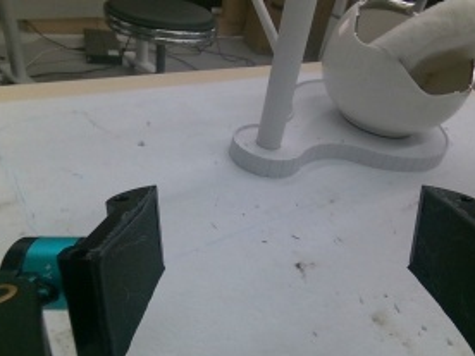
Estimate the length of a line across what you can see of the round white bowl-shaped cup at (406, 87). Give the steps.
Real size ≈ 12.4 cm
Opposite edges: (334, 29), (447, 120)
Apparent size = √((447 − 334)² + (120 − 29)²) = 145 px
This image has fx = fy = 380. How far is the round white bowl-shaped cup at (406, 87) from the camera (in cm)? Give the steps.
Distance = focal length × real size / apparent size = 380 × 12.4 / 145 = 32.5 cm
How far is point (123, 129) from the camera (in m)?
0.30
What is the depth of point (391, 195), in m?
0.30
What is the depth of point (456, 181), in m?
0.34
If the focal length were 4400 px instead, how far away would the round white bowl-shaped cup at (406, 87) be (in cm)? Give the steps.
Distance = focal length × real size / apparent size = 4400 × 12.4 / 145 = 376.3 cm
